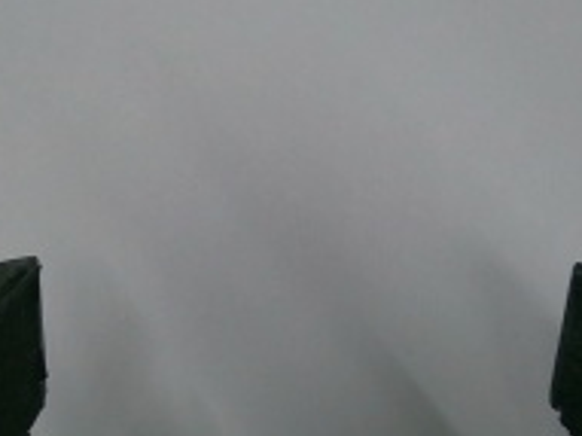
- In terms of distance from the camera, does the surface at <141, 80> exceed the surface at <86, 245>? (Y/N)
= Y
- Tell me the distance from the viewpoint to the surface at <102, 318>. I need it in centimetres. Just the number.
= 12.9
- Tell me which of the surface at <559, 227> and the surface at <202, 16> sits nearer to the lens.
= surface at <559, 227>
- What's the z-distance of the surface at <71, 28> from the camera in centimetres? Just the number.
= 16.7
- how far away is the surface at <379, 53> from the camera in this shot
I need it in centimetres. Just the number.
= 17.0
